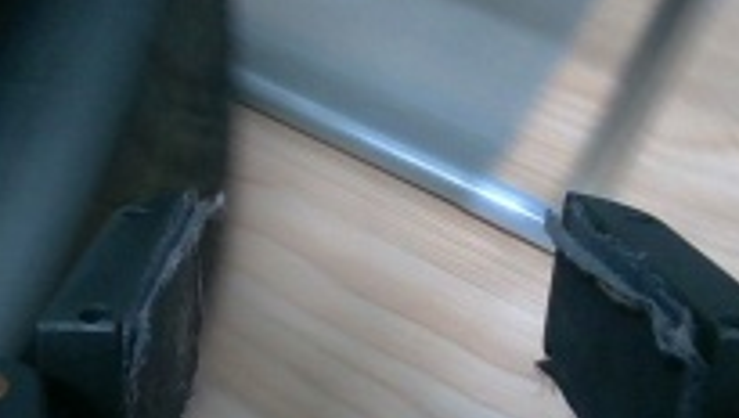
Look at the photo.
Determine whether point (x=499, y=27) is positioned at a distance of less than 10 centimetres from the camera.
no
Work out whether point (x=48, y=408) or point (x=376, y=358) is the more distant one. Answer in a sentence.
Point (x=376, y=358) is more distant.
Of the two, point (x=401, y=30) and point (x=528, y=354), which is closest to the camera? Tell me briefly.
Should be point (x=528, y=354).
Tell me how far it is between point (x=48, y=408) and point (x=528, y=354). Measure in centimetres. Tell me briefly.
16.4 centimetres or so.
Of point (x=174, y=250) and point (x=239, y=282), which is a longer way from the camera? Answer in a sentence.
That would be point (x=239, y=282).
